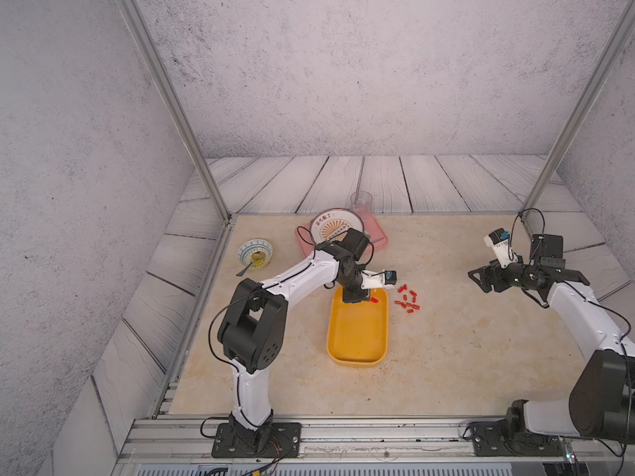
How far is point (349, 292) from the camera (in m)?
0.829
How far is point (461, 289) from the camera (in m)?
1.023
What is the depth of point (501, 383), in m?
0.838
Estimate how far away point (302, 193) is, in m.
1.196
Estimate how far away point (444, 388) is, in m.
0.827
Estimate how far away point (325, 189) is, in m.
1.188
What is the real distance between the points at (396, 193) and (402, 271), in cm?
31.4
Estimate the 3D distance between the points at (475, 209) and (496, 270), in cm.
56.1
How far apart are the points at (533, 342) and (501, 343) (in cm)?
9.1
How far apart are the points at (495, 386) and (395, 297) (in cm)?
35.7
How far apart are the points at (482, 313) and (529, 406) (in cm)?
33.6
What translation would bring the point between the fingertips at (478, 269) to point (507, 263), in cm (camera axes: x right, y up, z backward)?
3.3, 2.3, 9.6
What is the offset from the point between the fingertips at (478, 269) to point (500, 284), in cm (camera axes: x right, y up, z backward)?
1.5, -2.9, 10.1
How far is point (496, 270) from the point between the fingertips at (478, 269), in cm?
10.8
